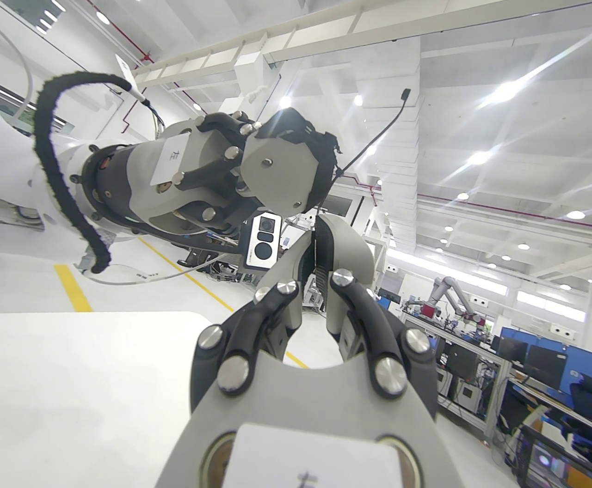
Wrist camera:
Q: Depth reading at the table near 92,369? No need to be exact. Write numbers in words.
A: thirty-seven centimetres
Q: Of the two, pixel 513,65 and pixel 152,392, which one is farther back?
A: pixel 513,65
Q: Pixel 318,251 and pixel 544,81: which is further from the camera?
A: pixel 544,81
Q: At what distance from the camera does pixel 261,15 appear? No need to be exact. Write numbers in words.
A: four hundred one centimetres
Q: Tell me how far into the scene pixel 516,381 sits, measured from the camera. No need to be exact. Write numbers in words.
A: two hundred twenty-nine centimetres
